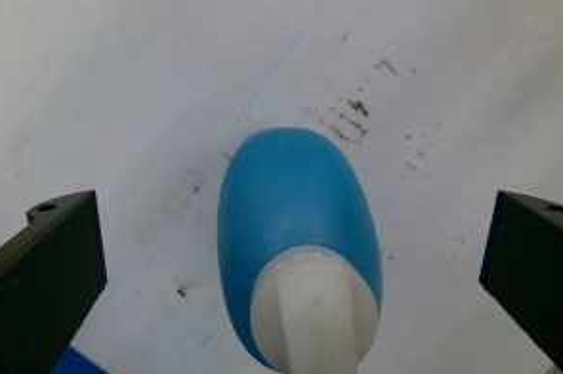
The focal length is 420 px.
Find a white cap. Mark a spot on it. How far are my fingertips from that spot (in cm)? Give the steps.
Where the fingertips would meet: pixel (291, 226), depth: about 11.4 cm
White cap: pixel (313, 308), depth: about 9.8 cm
Forward = object depth - fingertip depth = 9.8 - 11.4 = -1.6 cm
Right of the fingertips: about 0.4 cm
Down from the fingertips: about 1.8 cm
Total distance = sqrt(forward^2 + right^2 + down^2) = sqrt((-1.6)^2 + 0.4^2 + 1.8^2) = 2.4 cm
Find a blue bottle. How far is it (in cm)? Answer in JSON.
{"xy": [296, 233], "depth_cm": 11.9}
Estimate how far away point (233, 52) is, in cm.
27.6
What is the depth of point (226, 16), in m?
0.273
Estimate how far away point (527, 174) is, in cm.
28.9
